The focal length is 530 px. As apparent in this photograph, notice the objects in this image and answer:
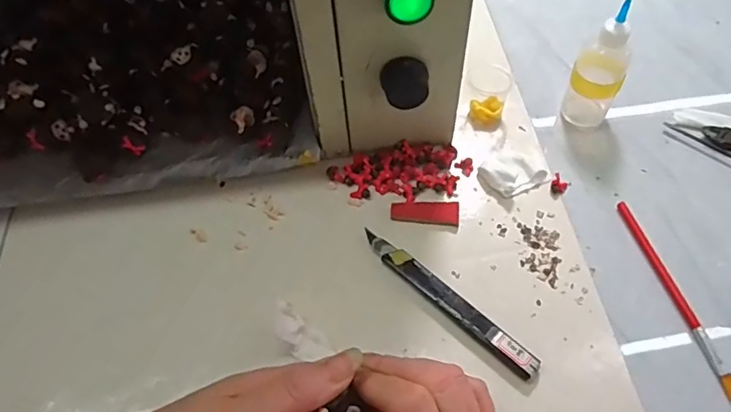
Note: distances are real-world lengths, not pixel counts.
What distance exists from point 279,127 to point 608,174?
0.26 metres

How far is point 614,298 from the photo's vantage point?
342 mm

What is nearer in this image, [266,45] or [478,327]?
[478,327]

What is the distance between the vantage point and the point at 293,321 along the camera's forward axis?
33.4 centimetres

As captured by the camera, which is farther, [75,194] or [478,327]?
[75,194]

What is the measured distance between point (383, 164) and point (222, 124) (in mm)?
128

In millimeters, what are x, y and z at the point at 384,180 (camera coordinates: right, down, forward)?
(15, -19, 400)

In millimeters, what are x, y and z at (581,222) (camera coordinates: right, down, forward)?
(157, 12, 374)

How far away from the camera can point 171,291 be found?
1.201 feet

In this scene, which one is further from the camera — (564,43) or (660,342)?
(564,43)

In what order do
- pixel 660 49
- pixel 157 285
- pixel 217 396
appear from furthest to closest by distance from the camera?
1. pixel 660 49
2. pixel 157 285
3. pixel 217 396

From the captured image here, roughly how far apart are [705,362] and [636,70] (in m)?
0.26

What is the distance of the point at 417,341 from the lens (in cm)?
33.7

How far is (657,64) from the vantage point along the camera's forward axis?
448 mm

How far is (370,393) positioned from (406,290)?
104 millimetres

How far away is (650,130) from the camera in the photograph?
41.3 centimetres

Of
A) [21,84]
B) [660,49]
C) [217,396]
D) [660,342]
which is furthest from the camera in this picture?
[660,49]

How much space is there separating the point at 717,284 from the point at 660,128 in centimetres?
13.6

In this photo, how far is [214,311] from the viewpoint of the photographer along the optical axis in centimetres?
35.5

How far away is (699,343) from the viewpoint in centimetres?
31.7

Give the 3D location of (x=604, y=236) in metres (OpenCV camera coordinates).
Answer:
(0.171, 0.022, 0.367)

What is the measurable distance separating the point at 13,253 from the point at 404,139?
0.933 ft

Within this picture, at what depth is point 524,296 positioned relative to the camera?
1.136 feet
